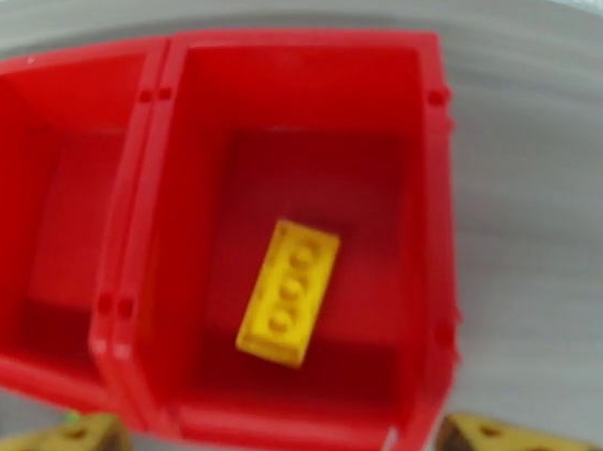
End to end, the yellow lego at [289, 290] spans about 7 centimeters.
